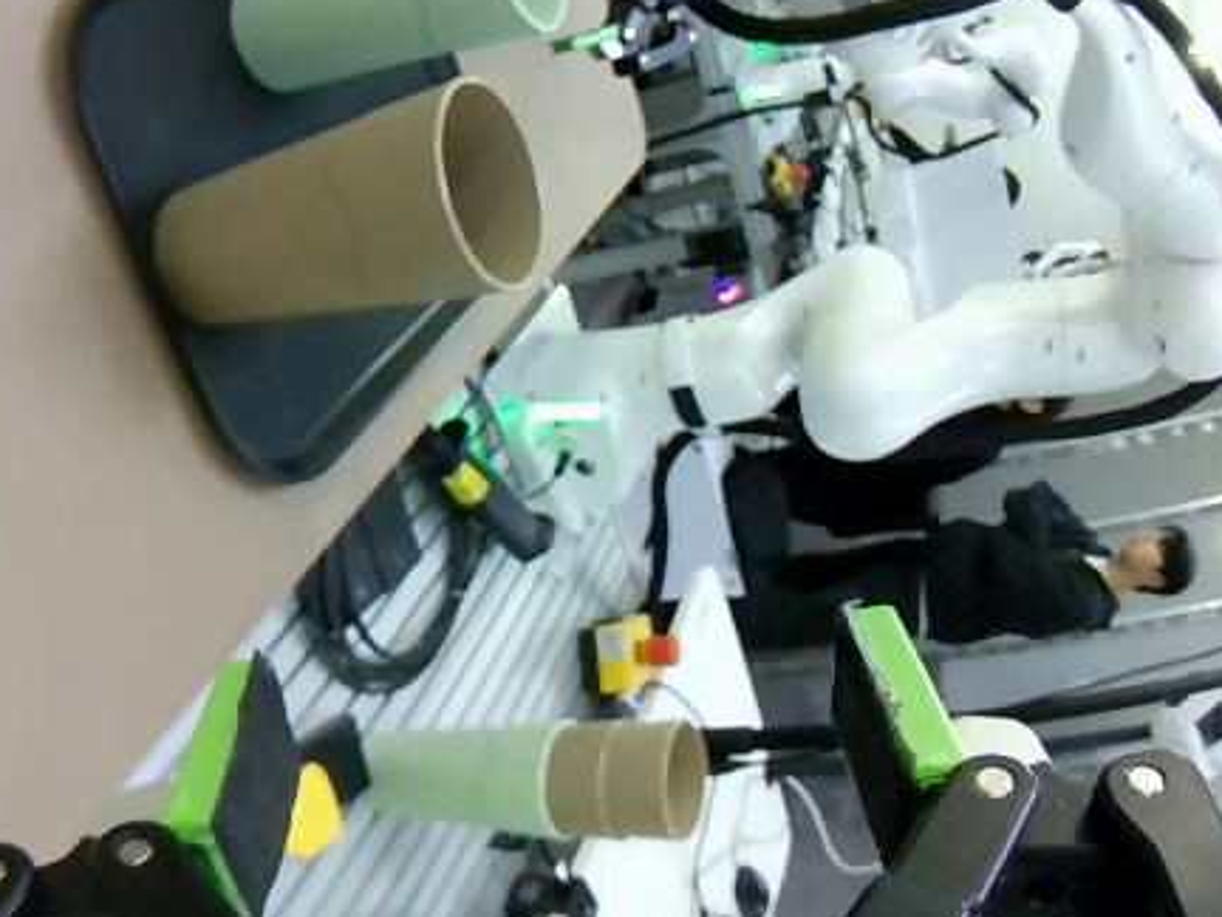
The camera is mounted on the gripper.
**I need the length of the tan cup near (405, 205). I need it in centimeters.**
Estimated 16.5 cm.

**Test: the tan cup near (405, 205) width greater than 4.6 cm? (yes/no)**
Yes.

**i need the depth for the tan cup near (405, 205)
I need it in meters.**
Estimated at 0.357 m.

